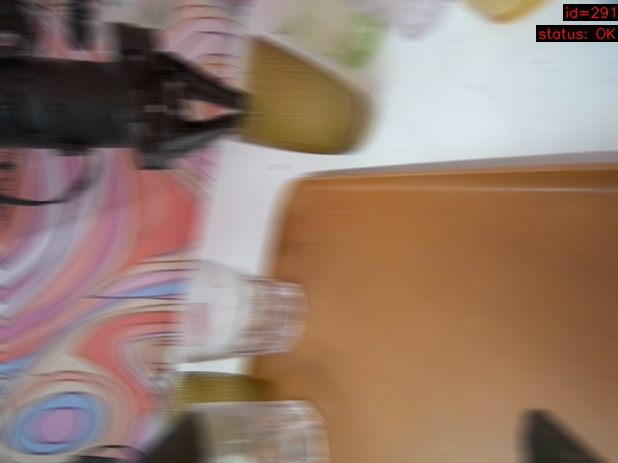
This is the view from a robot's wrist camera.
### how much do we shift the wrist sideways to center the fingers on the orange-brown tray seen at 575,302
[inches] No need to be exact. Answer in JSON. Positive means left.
{"left_in": -4}

